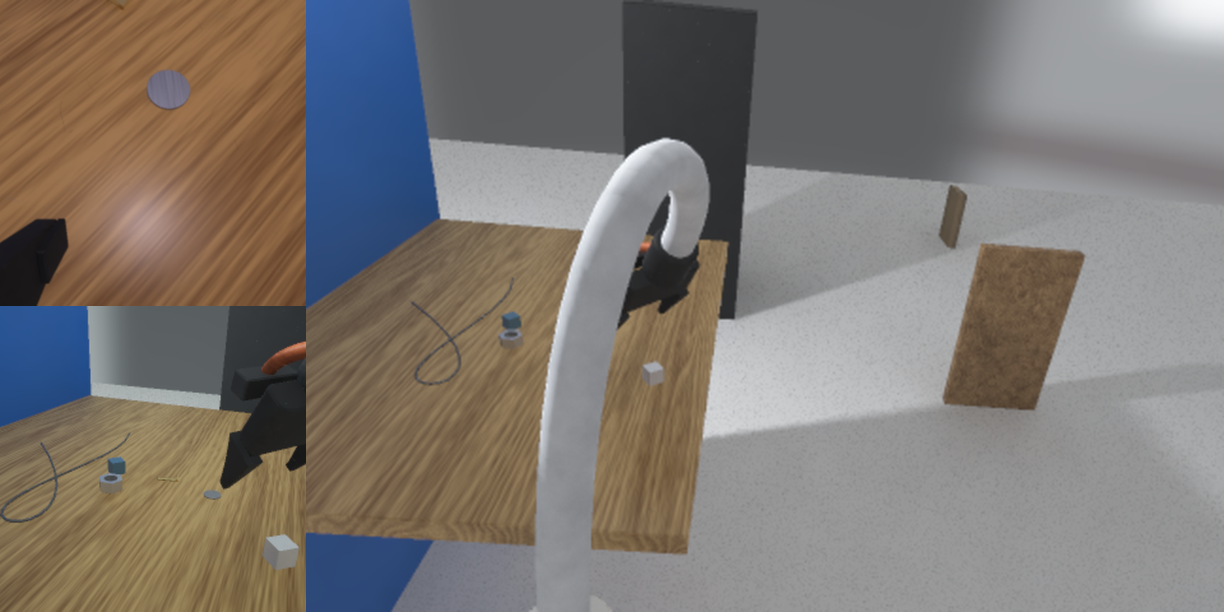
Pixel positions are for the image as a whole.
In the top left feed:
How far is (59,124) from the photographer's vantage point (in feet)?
0.585

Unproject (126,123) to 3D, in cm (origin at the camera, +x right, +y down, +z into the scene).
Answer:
(-1.5, -1.7, 18.0)

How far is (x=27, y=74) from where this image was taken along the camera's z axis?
0.187 metres

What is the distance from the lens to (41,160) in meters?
0.172

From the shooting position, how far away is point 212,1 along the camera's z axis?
0.209 metres

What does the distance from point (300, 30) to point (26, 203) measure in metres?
0.198

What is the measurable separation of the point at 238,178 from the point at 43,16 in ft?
0.507

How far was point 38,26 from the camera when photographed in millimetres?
197

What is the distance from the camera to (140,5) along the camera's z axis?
0.675ft

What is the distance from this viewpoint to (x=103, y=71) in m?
0.190

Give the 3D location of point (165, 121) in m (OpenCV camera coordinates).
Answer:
(0.007, -0.018, 0.182)

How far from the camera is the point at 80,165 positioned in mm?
172

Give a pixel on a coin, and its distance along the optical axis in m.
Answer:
[168,89], 0.186 m

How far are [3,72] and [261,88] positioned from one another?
6.04 inches
